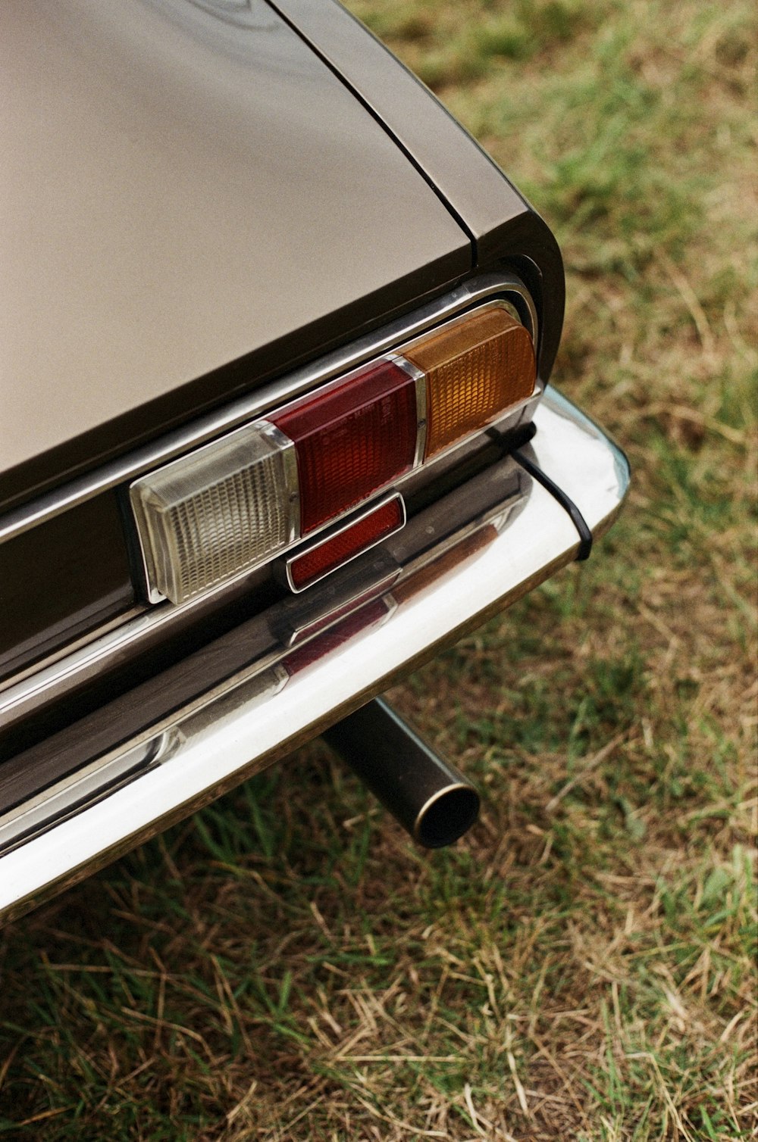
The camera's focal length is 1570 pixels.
**From the camera, how far is the tail light assembly, in millimetres?**
1081 millimeters

**Which is closer: the exhaust pipe, the white reverse light lens at pixel (216,512)?**
the white reverse light lens

